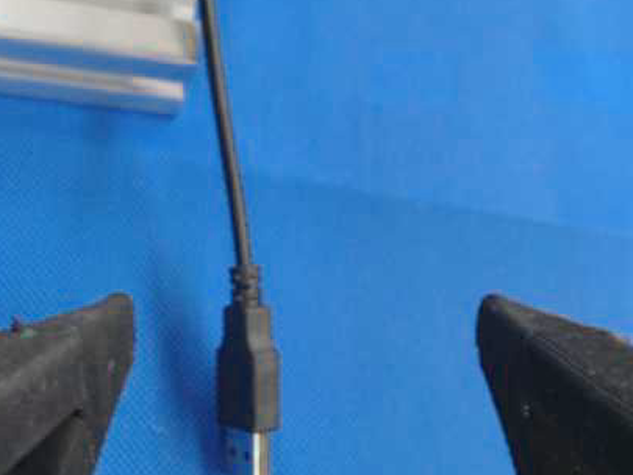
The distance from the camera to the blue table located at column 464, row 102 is two hundred seventy-two millimetres.
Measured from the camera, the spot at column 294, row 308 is two hundred thirty-nine millimetres away.
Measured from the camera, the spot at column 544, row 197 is two hundred seventy millimetres away.
